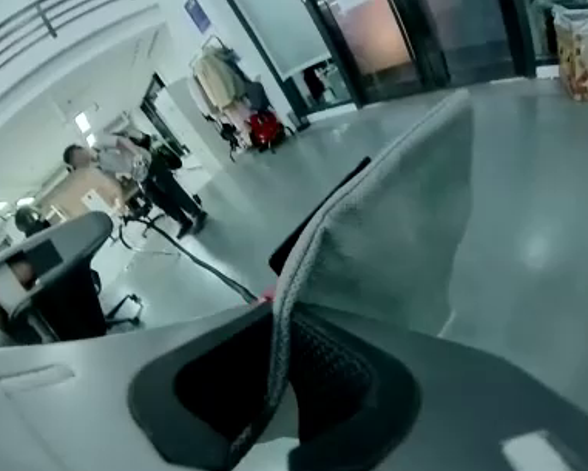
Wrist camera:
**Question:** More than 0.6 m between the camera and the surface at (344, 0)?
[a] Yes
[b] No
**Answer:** a

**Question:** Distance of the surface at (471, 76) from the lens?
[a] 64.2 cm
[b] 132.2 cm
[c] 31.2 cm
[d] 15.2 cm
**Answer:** b

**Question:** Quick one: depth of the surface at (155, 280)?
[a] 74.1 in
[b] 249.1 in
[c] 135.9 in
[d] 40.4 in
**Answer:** a

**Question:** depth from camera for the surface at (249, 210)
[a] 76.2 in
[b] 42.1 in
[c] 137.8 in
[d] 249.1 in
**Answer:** a

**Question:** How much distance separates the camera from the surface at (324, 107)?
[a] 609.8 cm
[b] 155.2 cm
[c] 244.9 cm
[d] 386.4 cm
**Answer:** c

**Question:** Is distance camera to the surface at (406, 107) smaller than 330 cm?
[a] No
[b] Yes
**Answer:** b

